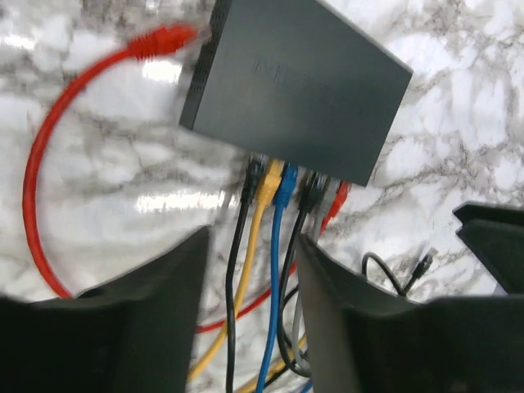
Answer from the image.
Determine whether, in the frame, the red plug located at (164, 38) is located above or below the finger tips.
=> above
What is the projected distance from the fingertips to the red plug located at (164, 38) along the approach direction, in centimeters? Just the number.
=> 8.9
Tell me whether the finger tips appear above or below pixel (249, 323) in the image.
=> above
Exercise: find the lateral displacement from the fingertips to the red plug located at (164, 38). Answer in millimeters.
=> 45 to the left
